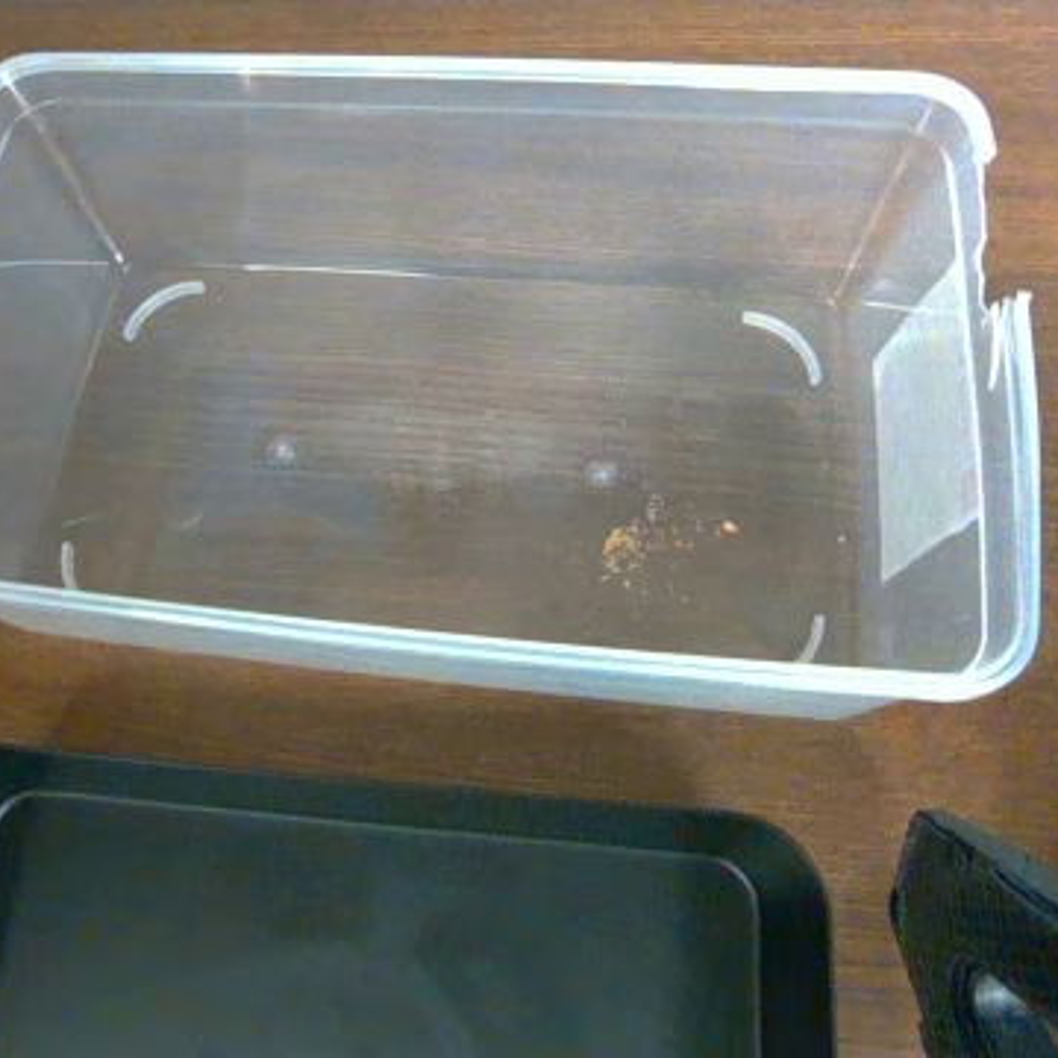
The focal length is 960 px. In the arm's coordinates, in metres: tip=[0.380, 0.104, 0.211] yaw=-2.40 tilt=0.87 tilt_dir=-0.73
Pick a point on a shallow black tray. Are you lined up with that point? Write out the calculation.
Shallow black tray: at (224, 912)
Spot straight below the gripper: (518, 916)
Error right in the image ~ -0.093 m
Error up in the image ~ 0.000 m
Image right, in the arm's axes = (cos(yaw), sin(yaw)) = (cos(-2.40), sin(-2.40)) = (-0.737, -0.675)
Image up, in the arm's axes = (-sin(yaw), cos(yaw)) = (0.675, -0.737)
Move = error right * image right + error up * image up = -0.093 * (-0.737, -0.675) + 0.000 * (0.675, -0.737) = (0.069, 0.063) m
New position = tip + move = (0.380, 0.104) + (0.069, 0.063) = (0.449, 0.167) m
Length of the move = sqrt(0.069**2 + 0.063**2) = 0.093 m
Lined up (within 0.02 m)? 0.093 >= 0.02, so no
